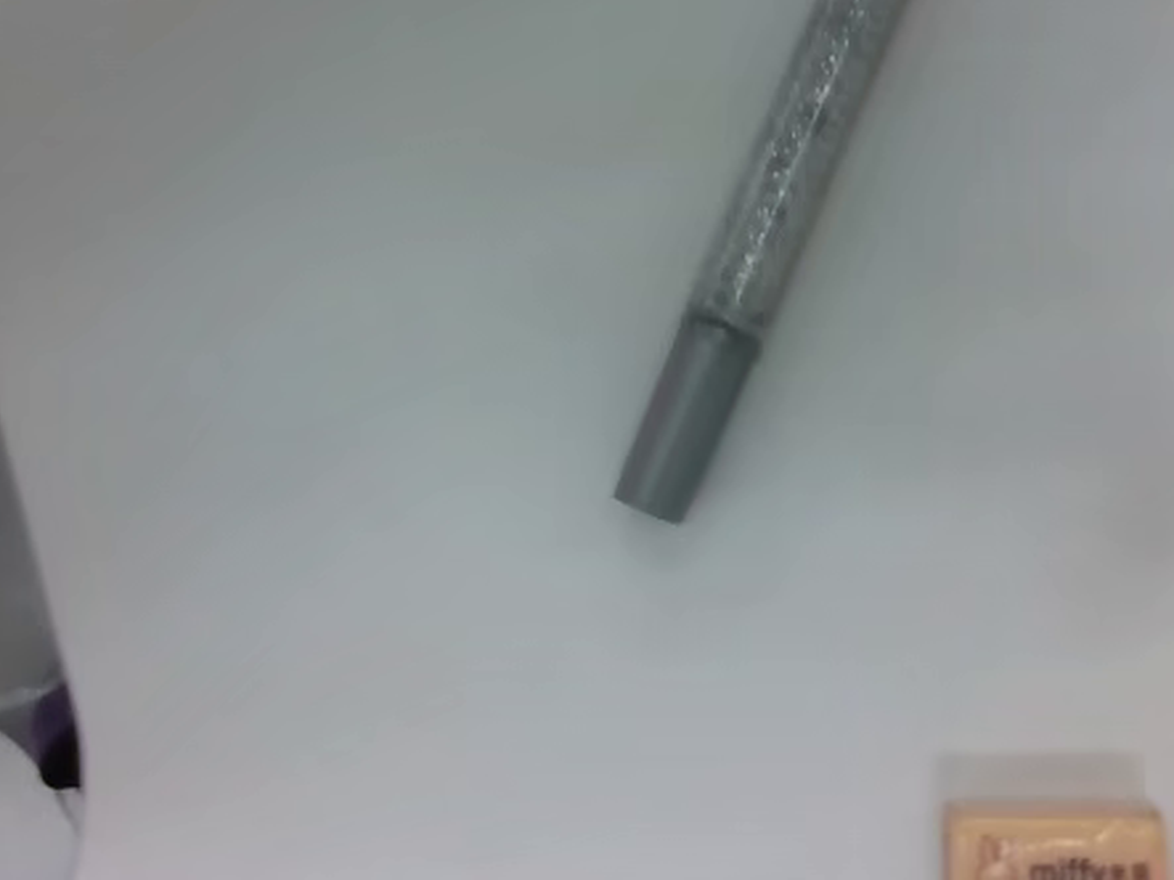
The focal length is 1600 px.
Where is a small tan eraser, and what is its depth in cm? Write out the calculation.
Location: (992, 838)
Edges: (944, 840), (1164, 840)
Apparent span = 1164 - 944 = 220 px
Real span: about 3.3 cm
Depth = focal length * real span / apparent span = 1600 * 3.3 / 220 = 24.0 cm
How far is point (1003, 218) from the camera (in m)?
0.26
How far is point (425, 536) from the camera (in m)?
0.26
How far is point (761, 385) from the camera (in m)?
0.26
